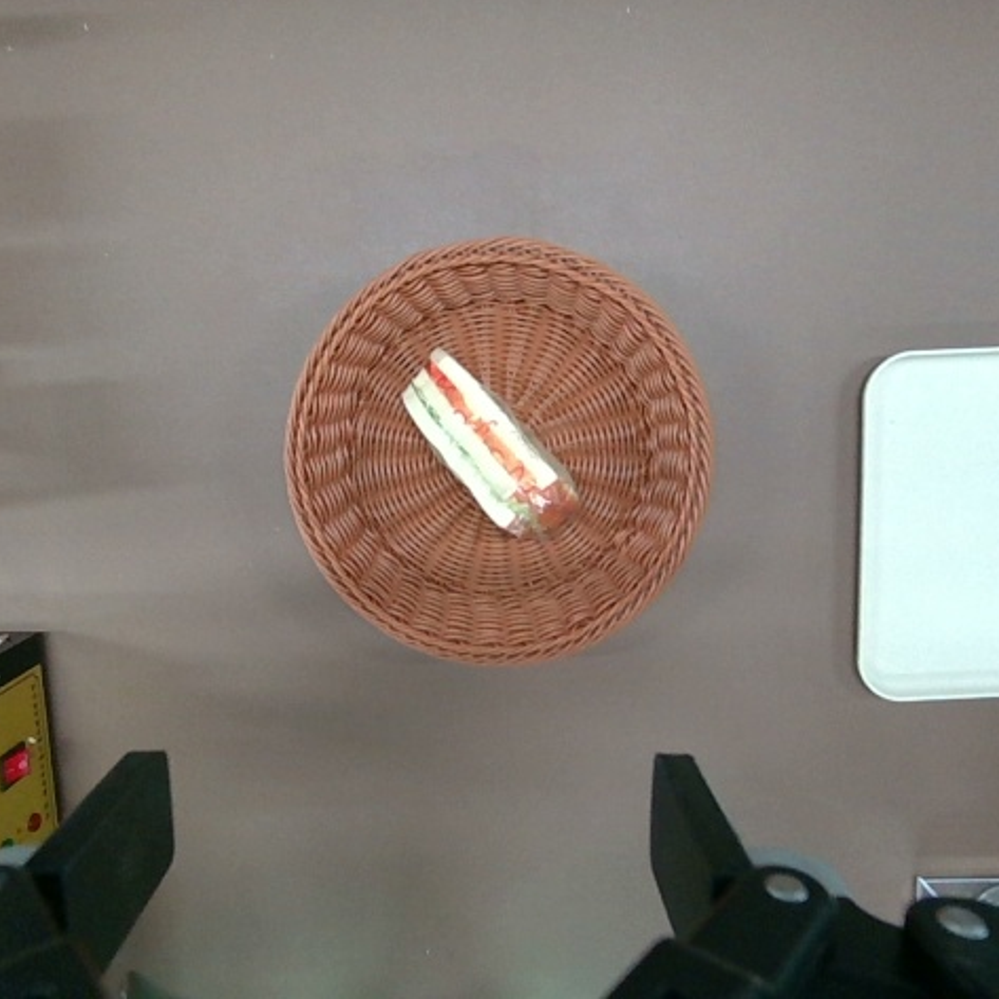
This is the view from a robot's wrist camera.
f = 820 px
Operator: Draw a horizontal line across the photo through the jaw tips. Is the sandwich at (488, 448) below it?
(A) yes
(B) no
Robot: (B) no
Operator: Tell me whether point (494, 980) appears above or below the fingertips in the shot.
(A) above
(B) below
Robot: (B) below
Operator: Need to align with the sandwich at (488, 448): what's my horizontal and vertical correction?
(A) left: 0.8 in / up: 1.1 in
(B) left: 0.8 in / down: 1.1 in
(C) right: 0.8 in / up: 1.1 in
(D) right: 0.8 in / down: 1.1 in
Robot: (C) right: 0.8 in / up: 1.1 in
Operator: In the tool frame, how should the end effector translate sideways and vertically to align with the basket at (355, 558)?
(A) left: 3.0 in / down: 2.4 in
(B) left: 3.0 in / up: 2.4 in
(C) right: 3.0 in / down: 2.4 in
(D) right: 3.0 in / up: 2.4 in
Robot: (A) left: 3.0 in / down: 2.4 in
